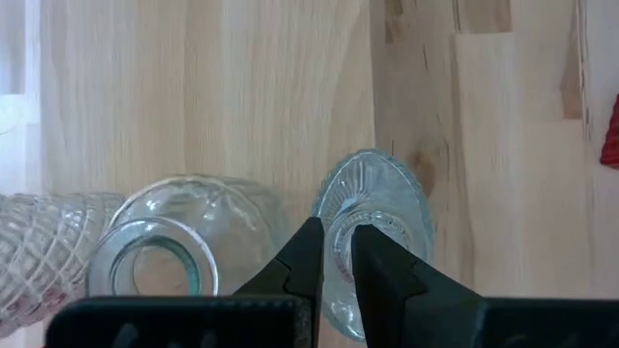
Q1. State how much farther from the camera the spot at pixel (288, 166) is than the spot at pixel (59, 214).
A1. 5.1 cm

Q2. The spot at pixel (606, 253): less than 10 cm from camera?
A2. No

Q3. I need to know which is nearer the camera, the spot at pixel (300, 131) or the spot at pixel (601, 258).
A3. The spot at pixel (300, 131)

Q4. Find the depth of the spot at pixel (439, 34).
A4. 22.4 cm

